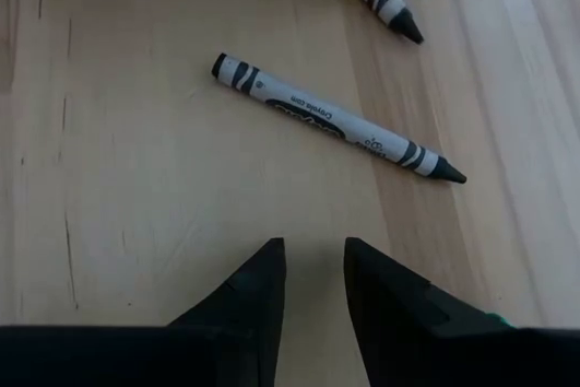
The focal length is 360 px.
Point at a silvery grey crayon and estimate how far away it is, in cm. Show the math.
Pixel: (241, 75)
Endpoints: (214, 63), (464, 182)
Size in the image = sqrt((464 - 214)**2 + (182 - 63)**2) = 277 px
Physical size ~ 9.1 cm
Distance from the camera = focal length * physical size / size in the image = 360 * 9.1 / 277 = 11.8 cm
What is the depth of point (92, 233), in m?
0.099
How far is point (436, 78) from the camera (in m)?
0.128
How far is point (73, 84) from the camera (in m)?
0.105
